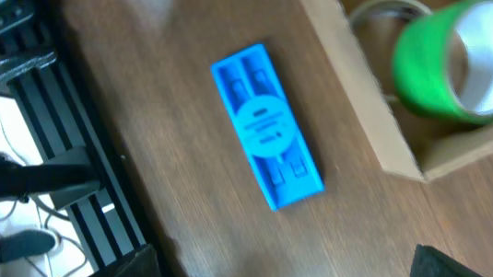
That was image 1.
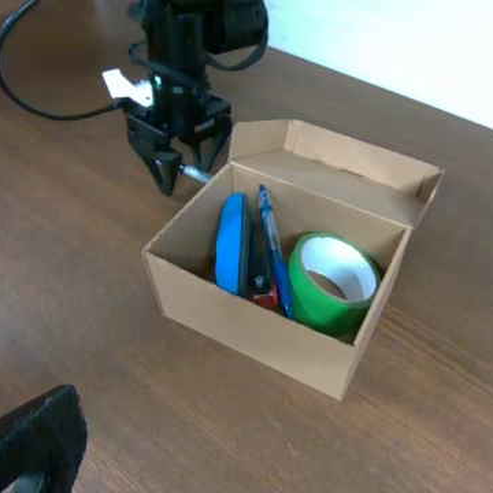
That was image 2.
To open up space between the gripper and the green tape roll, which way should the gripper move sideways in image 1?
left
